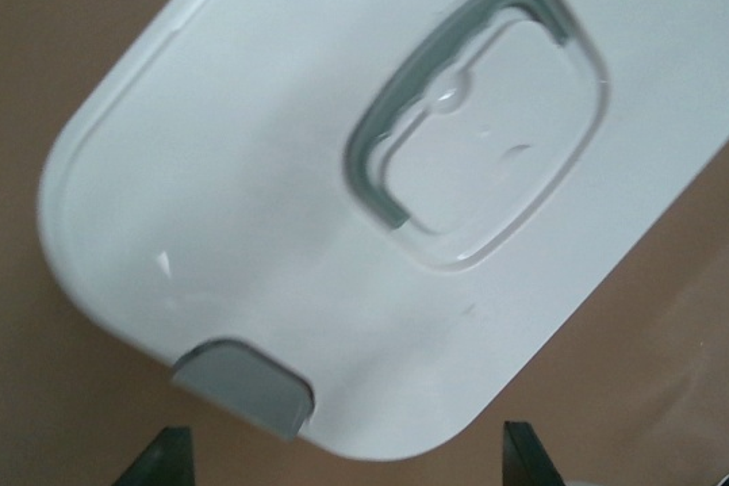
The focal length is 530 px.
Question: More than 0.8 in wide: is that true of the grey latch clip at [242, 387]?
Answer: yes

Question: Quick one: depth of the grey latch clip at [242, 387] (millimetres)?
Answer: Close to 229 mm.

